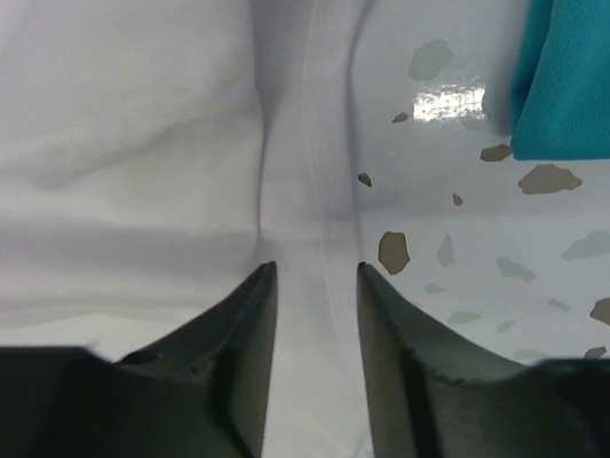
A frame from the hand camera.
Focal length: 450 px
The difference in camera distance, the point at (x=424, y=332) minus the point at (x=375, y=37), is -48 millimeters.
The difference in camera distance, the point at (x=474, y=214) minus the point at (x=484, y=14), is 36 millimeters.
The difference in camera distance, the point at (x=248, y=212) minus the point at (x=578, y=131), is 41 millimeters.
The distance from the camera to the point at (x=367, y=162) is 158 millimeters.
